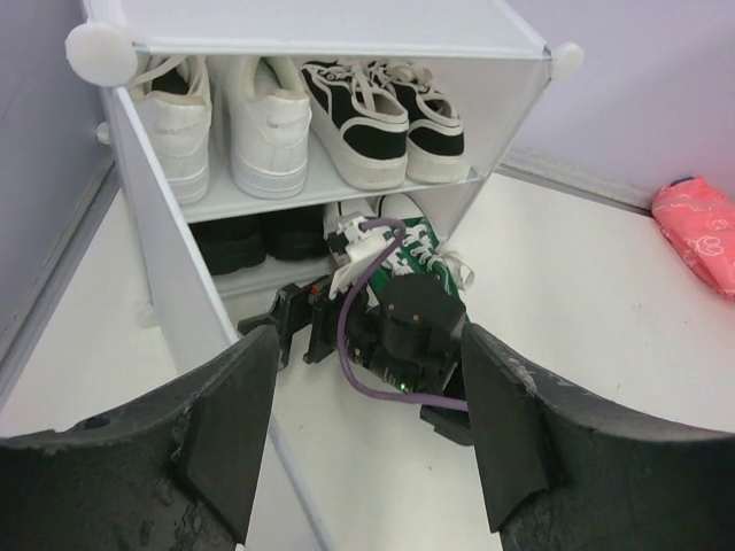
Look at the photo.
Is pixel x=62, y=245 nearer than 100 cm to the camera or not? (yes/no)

yes

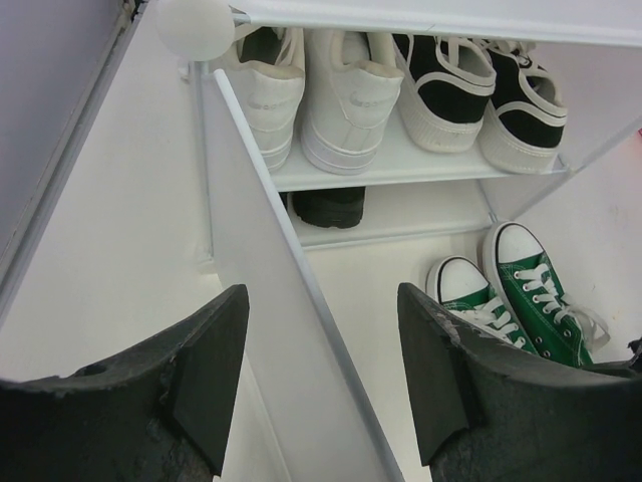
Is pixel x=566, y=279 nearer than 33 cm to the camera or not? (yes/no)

no

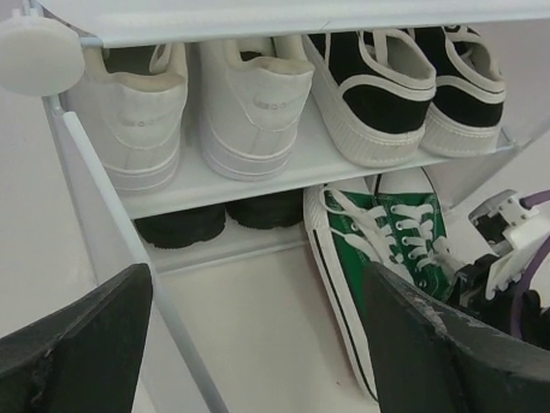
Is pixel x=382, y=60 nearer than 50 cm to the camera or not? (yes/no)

yes

